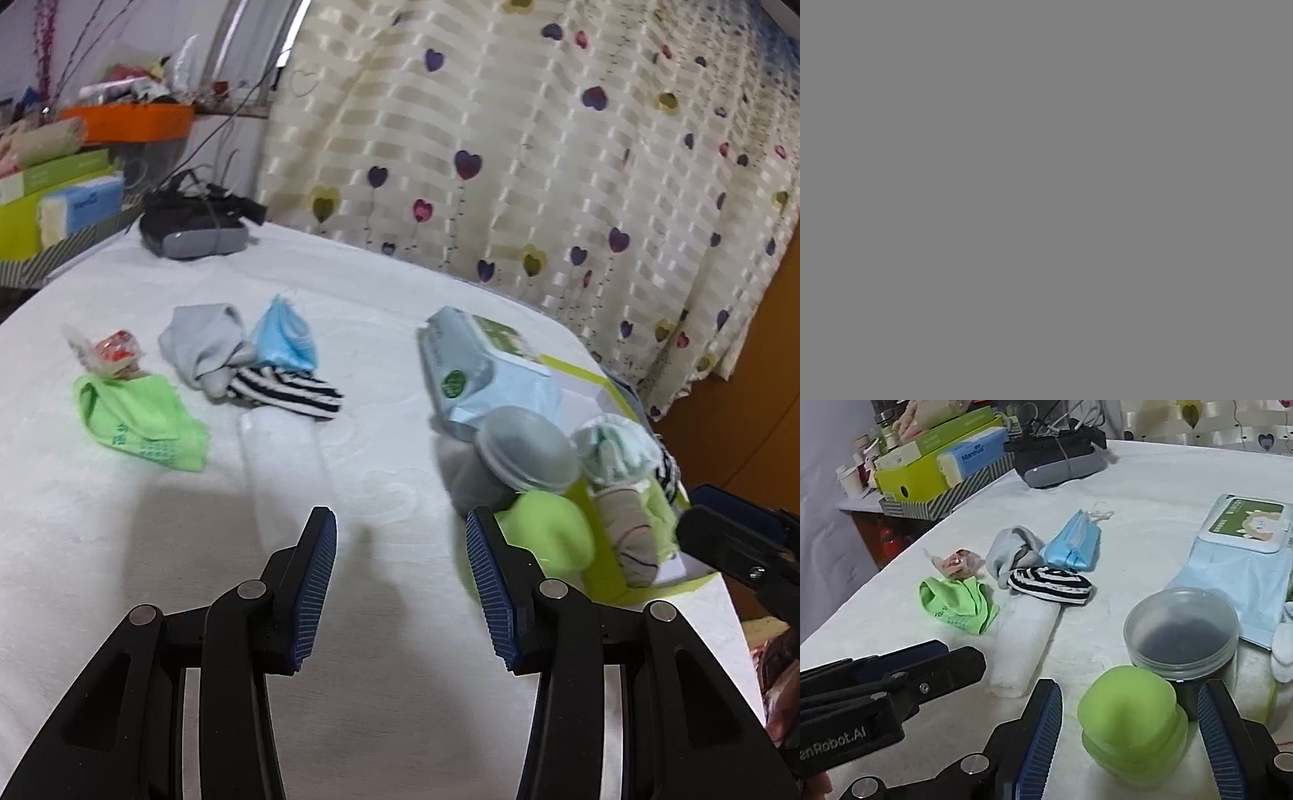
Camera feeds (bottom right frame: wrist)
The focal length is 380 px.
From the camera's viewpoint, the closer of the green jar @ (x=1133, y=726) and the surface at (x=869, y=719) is the surface at (x=869, y=719).
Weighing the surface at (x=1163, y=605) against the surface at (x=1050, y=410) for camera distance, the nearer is the surface at (x=1163, y=605).
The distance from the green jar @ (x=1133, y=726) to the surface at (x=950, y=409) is 31.3 in.
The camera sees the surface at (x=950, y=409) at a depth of 29.7 in.
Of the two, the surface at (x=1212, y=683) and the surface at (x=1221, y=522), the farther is the surface at (x=1221, y=522).
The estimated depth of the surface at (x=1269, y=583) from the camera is 8.8 in.
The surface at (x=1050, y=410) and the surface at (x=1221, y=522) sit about 30.6 in from each other.
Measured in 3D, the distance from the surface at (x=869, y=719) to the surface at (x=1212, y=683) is 4.7 in.
